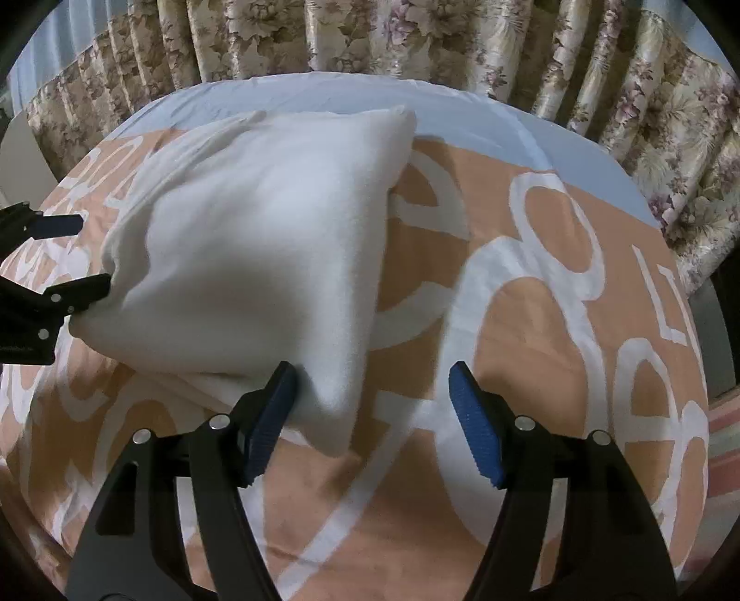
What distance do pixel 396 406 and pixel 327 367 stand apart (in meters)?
0.045

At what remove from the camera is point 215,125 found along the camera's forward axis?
17.8cm

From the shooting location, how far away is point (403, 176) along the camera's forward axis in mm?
227

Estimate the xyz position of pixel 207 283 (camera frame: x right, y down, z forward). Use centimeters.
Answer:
(-7.1, -0.5, 11.1)

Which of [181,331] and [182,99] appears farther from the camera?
[182,99]

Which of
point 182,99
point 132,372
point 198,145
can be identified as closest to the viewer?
point 132,372

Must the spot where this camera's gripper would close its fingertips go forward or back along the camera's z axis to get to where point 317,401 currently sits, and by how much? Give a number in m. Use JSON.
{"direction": "back", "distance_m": 0.031}

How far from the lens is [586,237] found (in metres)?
0.203

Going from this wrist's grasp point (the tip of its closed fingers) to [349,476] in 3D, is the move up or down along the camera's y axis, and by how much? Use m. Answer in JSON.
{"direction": "down", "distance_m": 0.042}

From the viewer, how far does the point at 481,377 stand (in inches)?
5.20

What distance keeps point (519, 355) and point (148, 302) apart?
0.636ft

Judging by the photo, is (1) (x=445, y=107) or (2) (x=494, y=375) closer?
(2) (x=494, y=375)

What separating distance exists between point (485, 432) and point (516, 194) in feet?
0.742

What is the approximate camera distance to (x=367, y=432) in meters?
0.119

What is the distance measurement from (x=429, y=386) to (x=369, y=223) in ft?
0.264

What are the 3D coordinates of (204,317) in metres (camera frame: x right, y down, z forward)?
(-0.072, 0.009, 0.109)

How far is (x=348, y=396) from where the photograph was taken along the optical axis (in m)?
0.099

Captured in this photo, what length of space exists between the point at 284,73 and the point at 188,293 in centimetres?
81.8

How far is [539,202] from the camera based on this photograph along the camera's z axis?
223 millimetres

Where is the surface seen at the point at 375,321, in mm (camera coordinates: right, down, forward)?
(3, 14, 151)

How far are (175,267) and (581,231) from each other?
307 mm

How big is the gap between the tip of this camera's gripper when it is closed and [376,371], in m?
0.007

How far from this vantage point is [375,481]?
0.107 m

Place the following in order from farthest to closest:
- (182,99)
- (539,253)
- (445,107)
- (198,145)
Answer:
(182,99) > (445,107) > (539,253) > (198,145)

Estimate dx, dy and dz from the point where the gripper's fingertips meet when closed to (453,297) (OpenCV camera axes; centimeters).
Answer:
(4.6, -3.5, 2.9)

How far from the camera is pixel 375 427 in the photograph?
0.396 feet

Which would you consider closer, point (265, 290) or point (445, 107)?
point (265, 290)
